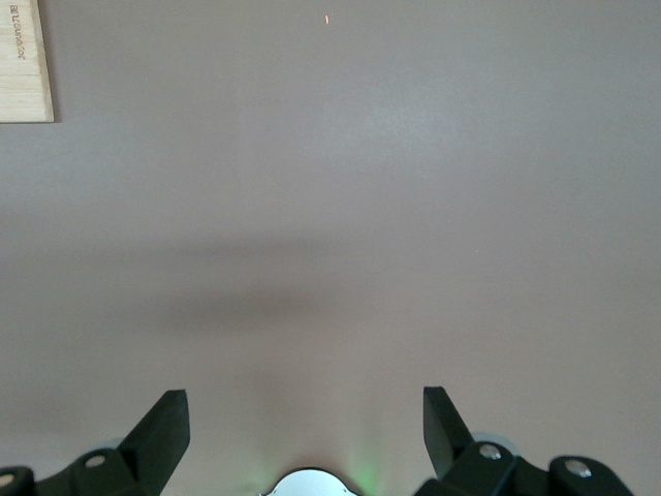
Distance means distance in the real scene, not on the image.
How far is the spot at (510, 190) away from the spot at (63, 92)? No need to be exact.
69 centimetres
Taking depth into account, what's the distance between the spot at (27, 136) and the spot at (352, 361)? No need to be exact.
62 centimetres
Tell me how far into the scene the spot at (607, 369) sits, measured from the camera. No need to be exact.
67 centimetres
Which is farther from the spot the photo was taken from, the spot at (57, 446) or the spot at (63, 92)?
the spot at (57, 446)
